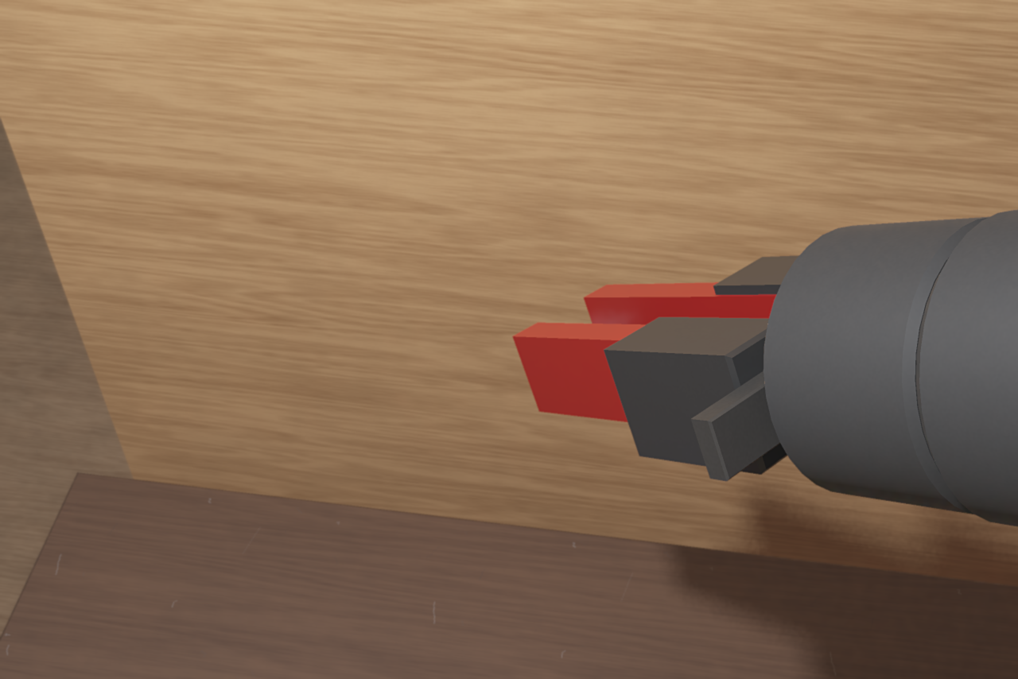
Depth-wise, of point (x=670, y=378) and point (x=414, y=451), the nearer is point (x=670, y=378).
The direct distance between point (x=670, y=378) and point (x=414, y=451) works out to 0.382 m.
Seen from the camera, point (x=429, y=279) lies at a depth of 0.558 m.
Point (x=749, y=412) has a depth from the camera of 0.263 m.
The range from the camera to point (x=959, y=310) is 0.225 m.
